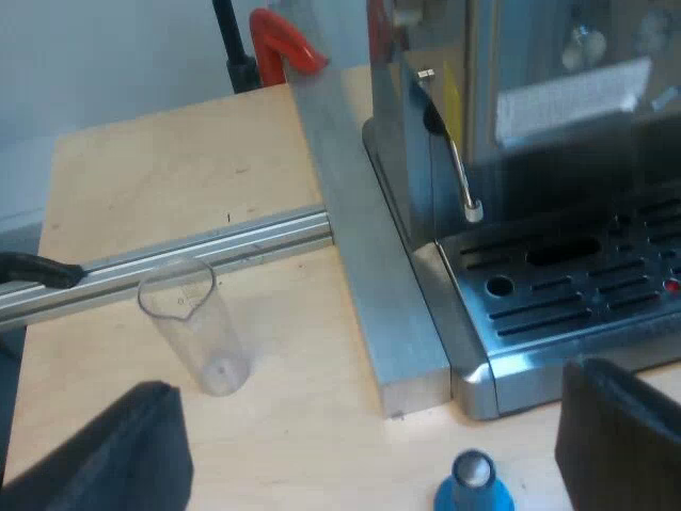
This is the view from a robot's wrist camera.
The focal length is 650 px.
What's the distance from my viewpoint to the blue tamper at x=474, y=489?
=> approximately 36.2 centimetres
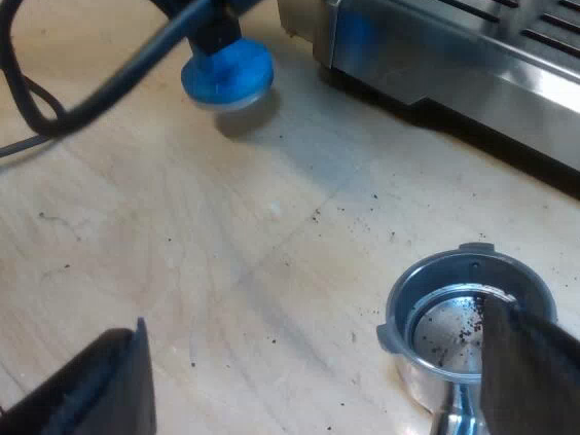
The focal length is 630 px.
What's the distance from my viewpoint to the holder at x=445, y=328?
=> approximately 25.0 centimetres
